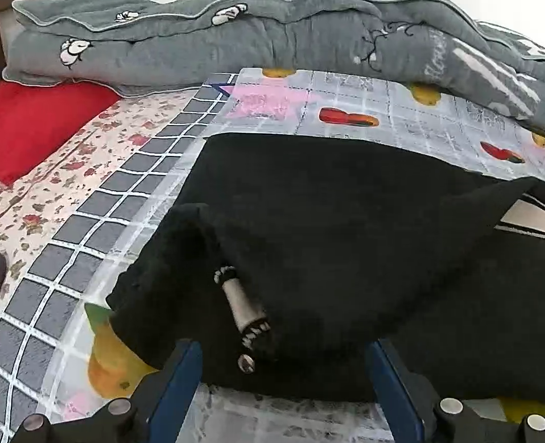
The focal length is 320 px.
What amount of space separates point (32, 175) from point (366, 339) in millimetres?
434

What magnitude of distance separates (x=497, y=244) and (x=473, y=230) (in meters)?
0.054

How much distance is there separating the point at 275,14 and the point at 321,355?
1.817 ft

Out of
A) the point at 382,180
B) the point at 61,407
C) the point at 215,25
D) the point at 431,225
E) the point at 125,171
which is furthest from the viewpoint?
the point at 215,25

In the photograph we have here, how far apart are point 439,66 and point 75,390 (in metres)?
0.587

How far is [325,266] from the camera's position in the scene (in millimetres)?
160

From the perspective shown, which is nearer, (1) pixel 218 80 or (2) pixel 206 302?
(2) pixel 206 302

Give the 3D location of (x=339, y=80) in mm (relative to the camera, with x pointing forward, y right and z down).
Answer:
(466, 103, -229)

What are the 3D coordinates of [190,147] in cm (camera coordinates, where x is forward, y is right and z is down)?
(33.5, -9.0, -8.2)

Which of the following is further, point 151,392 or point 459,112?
point 459,112

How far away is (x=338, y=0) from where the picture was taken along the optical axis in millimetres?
447

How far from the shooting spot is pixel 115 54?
45.2 cm

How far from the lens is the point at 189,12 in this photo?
470 millimetres

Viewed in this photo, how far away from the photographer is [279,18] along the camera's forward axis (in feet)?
1.584

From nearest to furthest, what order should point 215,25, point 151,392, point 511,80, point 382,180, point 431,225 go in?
point 151,392 → point 431,225 → point 382,180 → point 511,80 → point 215,25

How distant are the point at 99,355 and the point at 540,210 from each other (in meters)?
0.377

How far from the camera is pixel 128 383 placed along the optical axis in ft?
0.463

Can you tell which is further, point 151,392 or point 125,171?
point 125,171

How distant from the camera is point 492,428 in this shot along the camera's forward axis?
54 mm

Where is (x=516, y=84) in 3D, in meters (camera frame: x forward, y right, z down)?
(0.373, 0.395, -0.246)

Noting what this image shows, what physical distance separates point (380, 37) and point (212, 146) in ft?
1.224

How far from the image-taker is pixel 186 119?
405mm

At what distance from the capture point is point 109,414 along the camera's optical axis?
62mm
